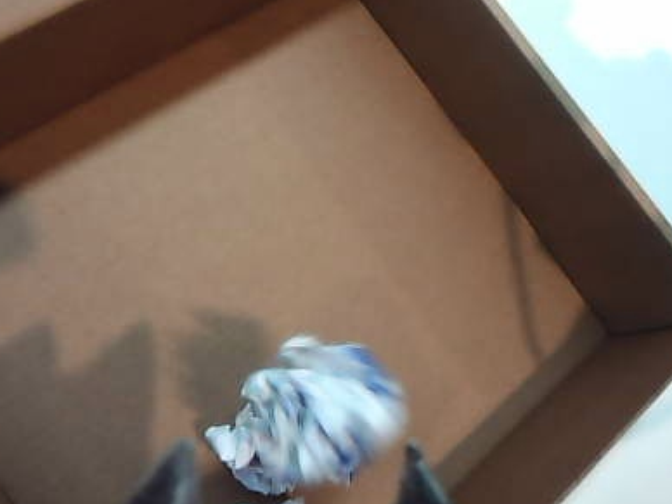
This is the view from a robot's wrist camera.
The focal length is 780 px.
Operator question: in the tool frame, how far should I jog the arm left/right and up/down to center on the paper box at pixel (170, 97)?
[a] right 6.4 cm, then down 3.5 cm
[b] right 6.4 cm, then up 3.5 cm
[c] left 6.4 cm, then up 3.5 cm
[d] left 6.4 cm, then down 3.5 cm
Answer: [d] left 6.4 cm, then down 3.5 cm
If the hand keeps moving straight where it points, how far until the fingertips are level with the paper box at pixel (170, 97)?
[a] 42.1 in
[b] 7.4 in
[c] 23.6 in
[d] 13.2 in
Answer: [b] 7.4 in
